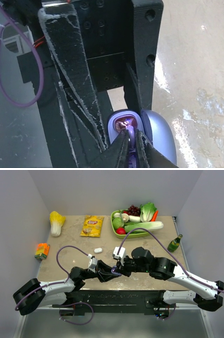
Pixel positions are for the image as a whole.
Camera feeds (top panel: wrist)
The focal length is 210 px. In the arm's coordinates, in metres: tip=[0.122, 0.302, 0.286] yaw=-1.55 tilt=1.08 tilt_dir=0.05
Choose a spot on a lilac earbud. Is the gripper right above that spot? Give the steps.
Lilac earbud: pixel (130, 135)
Going straight down, the gripper lands at: (132, 133)
Error right in the image: about -0.001 m
Error up in the image: about -0.001 m
Image right, in the arm's axes = (cos(yaw), sin(yaw)) = (cos(-1.55), sin(-1.55)) = (0.021, -1.000)
Image up, in the arm's axes = (-sin(yaw), cos(yaw)) = (1.000, 0.021)
Move = error right * image right + error up * image up = -0.001 * (0.021, -1.000) + (-0.001) * (1.000, 0.021) = (-0.001, 0.001) m
Goal = tip + move = (0.122, 0.302) + (-0.001, 0.001) = (0.121, 0.303) m
Distance to move = sqrt((-0.001)^2 + 0.001^2) = 0.001 m
Lined up (within 0.02 m)? 0.001 < 0.02, so yes
